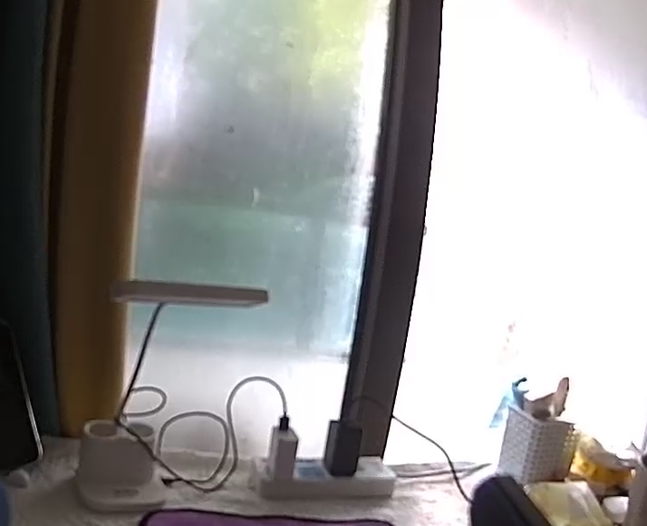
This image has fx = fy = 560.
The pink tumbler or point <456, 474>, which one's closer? not in frame
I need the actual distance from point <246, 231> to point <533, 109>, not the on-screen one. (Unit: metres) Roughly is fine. 0.57
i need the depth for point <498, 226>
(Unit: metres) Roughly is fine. 0.95
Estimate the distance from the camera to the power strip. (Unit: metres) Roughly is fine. 0.69
